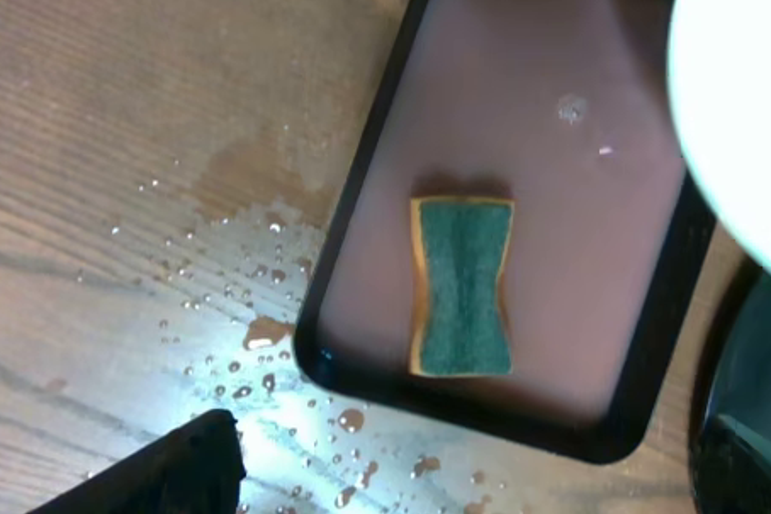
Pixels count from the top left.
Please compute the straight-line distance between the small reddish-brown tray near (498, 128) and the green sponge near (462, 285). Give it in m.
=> 0.091 m
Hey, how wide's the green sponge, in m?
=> 0.045 m
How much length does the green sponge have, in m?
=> 0.092 m
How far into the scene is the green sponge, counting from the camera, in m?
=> 0.280 m
